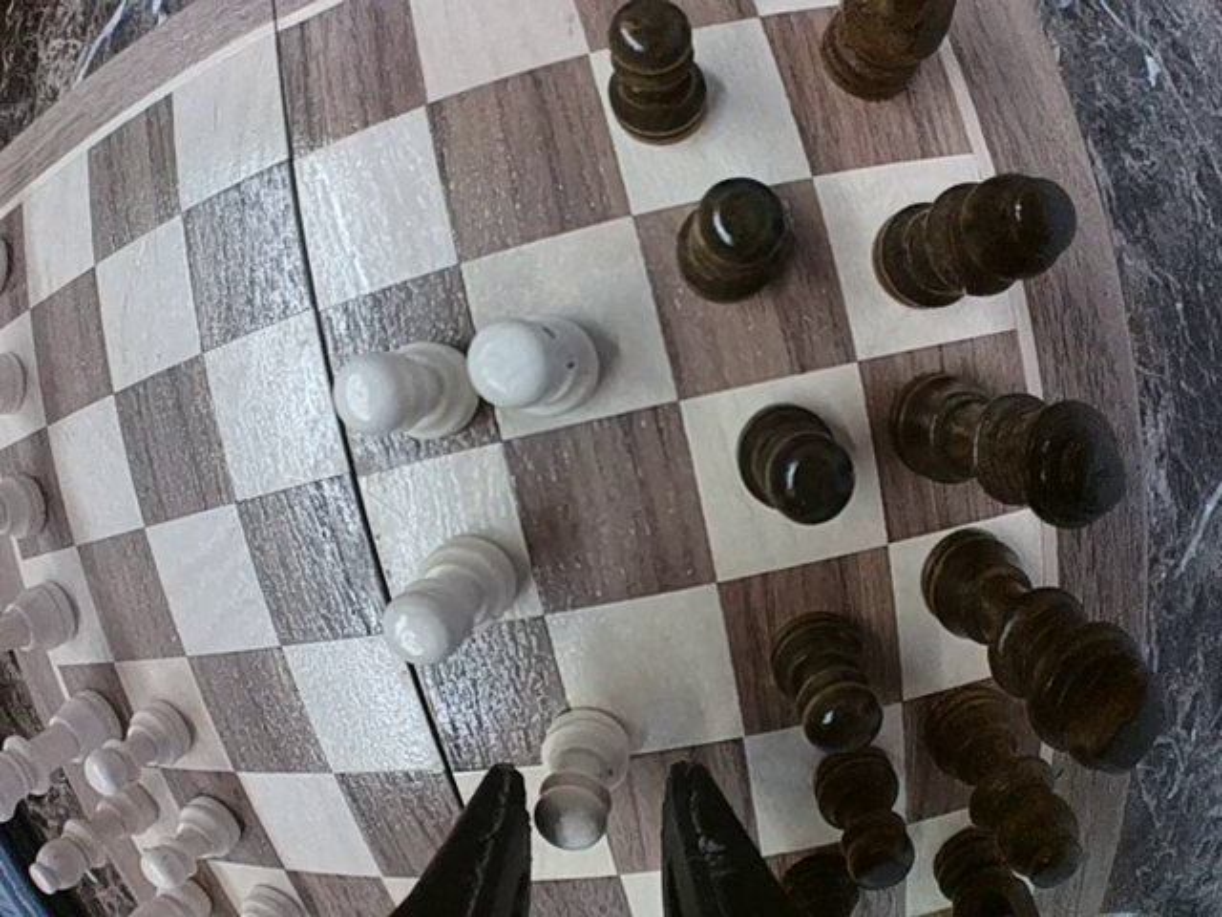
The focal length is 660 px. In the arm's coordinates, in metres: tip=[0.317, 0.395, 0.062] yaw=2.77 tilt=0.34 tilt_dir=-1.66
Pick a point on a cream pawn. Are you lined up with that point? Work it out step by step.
Cream pawn: at (577, 770)
Spot straight below the gripper: (595, 792)
Error right in the image ≈ -0.004 m
Error up in the image ≈ 0.002 m
Image right, in the arm's axes = (cos(yaw), sin(yaw)) = (cos(2.77), sin(2.77)) = (-0.932, 0.363)
Image up, in the arm's axes = (-sin(yaw), cos(yaw)) = (-0.363, -0.932)
Move = error right * image right + error up * image up = -0.004 * (-0.932, 0.363) + 0.002 * (-0.363, -0.932) = (0.003, -0.003) m
New position = tip + move = (0.317, 0.395) + (0.003, -0.003) = (0.320, 0.392) m
Length of the move = sqrt(0.003^2 + (-0.003)^2) = 0.004 m
Lined up (within 0.02 m)? 0.004 < 0.02, so yes
